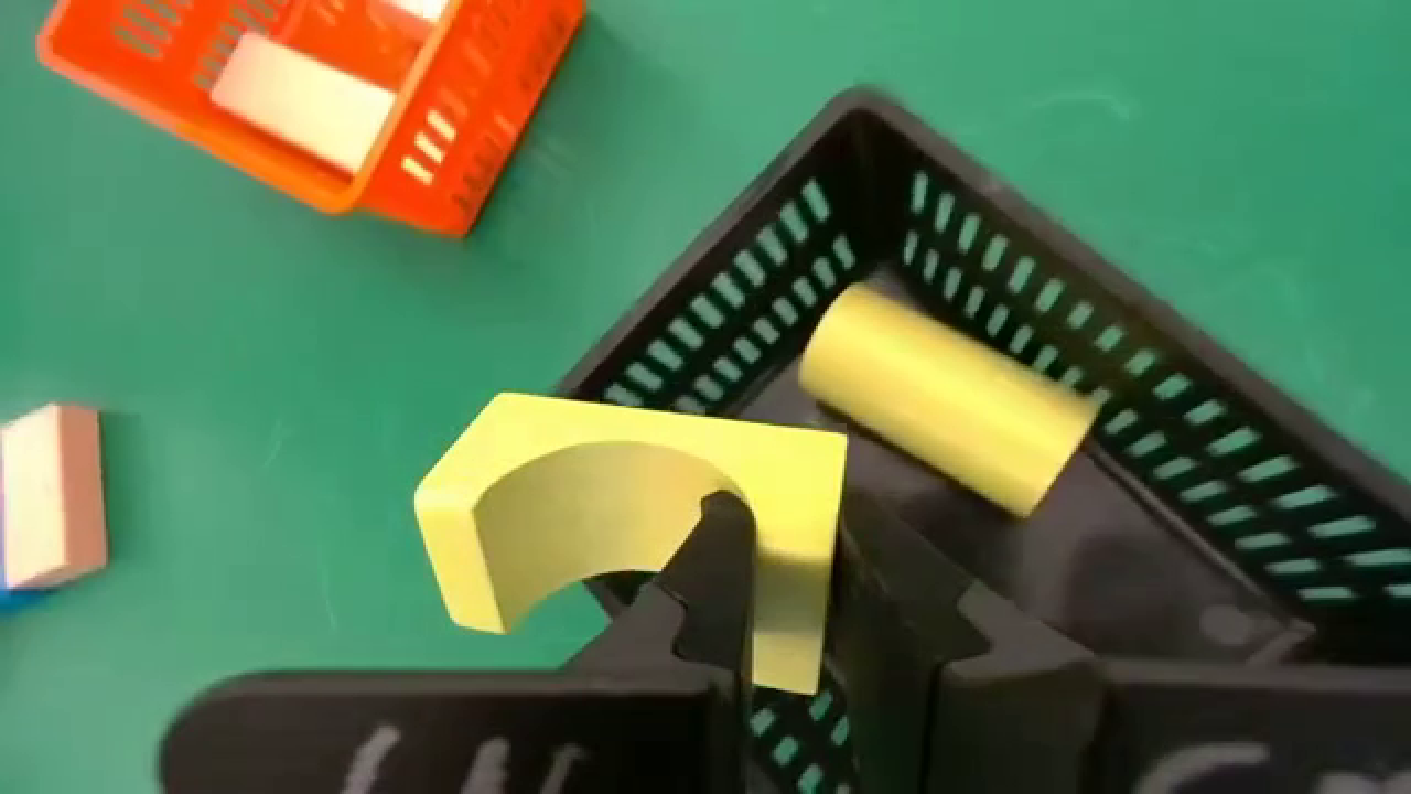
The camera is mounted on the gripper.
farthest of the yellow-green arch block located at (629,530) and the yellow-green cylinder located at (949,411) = yellow-green cylinder
